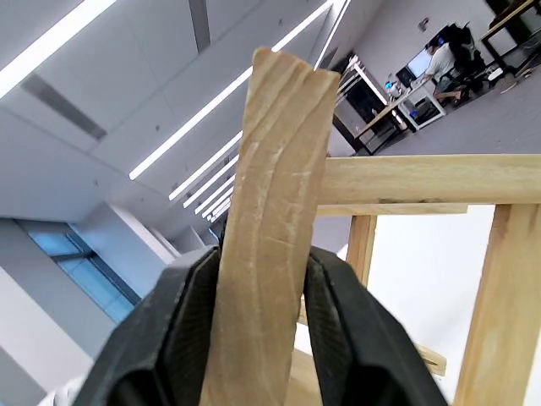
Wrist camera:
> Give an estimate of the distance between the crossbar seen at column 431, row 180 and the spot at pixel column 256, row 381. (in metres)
About 0.101 metres
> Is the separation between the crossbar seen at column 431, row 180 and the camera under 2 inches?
No
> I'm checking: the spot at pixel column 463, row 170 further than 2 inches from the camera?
Yes
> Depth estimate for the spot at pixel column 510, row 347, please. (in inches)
About 4.3 inches
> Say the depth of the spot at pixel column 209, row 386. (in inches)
About 3.2 inches
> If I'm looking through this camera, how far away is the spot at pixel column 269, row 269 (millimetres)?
About 82 millimetres
